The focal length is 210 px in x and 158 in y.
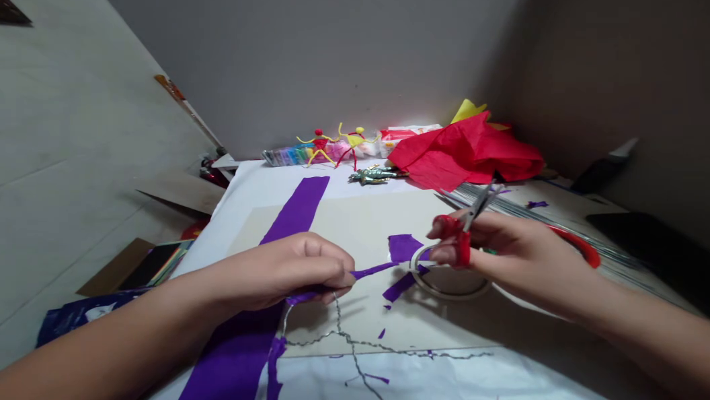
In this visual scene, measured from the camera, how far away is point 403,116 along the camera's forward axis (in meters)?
0.552

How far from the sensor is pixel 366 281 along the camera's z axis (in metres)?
0.262

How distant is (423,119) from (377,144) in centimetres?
16.1

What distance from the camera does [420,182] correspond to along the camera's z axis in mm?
413

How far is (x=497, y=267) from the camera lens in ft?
0.490

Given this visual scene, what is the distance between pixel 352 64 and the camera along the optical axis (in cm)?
55.0

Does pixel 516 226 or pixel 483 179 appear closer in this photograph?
pixel 516 226

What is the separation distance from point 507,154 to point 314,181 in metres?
0.388

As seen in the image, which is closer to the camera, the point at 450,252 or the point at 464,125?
the point at 450,252

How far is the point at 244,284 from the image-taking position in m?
0.134

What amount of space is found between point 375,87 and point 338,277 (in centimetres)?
62.2

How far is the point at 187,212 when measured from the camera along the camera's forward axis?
58.02 inches

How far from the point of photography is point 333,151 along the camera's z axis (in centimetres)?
55.0

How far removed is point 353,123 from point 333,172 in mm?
200

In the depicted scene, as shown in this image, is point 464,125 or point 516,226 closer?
point 516,226

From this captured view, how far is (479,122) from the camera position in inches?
15.70

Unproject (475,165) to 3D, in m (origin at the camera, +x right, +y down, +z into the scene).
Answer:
(0.235, -0.090, 0.406)

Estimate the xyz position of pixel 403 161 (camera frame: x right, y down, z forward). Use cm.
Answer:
(10.3, -10.8, 44.0)

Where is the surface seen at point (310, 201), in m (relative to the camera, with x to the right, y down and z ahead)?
(-0.086, 0.004, 0.408)

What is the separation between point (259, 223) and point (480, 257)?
0.338 meters

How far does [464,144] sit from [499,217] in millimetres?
317
